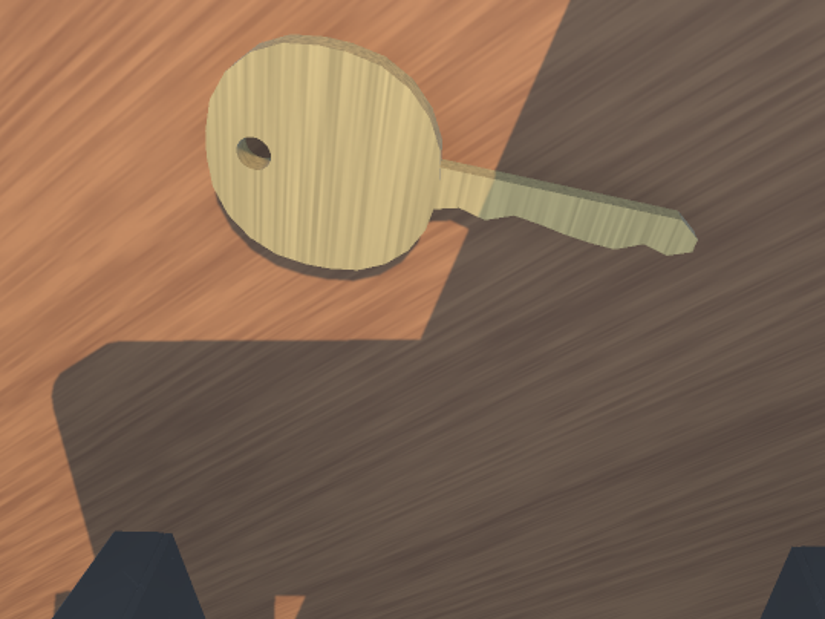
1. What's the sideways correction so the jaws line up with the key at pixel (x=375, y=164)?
Left 12 mm
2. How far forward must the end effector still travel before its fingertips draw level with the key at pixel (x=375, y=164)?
Approx. 14 mm
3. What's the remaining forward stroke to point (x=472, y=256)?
Approx. 18 mm
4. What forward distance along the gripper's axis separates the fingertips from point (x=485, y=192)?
Approx. 14 mm
